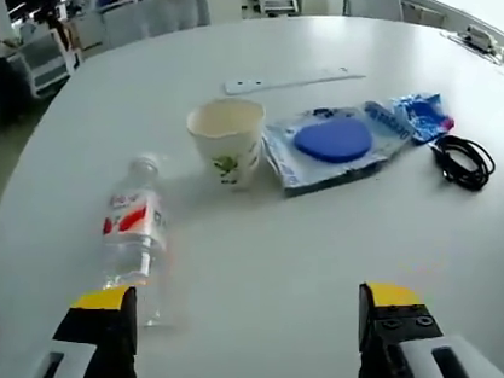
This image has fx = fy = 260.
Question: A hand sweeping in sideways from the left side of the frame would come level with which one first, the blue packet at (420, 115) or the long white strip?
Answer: the long white strip

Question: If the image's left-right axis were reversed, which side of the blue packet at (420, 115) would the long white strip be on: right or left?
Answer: right

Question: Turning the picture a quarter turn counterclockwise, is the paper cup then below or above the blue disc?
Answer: below

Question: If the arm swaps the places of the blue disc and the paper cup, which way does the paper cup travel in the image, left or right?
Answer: right

